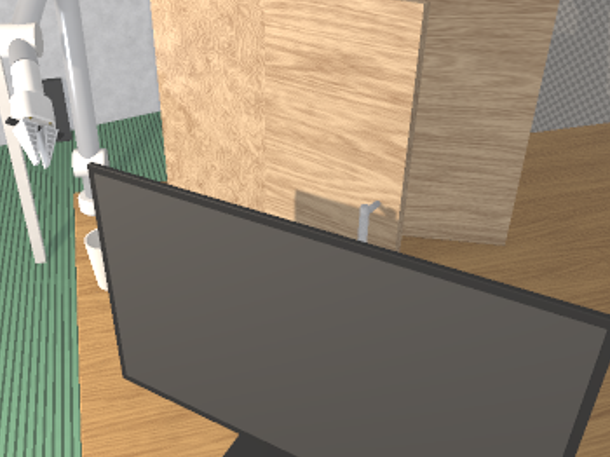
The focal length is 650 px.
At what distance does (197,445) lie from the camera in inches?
35.11

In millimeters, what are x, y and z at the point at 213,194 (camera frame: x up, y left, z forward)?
(52, 139, 982)

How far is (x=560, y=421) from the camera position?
580mm

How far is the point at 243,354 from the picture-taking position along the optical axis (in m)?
0.738

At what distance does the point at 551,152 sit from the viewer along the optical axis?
66.05 inches

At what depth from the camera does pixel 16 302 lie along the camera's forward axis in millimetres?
2539

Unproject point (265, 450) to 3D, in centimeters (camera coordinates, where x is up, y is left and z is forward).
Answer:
(-29.6, 5.3, 87.9)

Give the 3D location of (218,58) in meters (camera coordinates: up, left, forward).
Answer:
(0.225, 0.114, 0.853)

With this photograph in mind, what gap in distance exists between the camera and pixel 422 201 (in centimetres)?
129.2

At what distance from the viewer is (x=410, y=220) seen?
1.319 m

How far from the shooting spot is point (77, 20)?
3.899ft

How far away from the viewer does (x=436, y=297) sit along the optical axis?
0.577 m
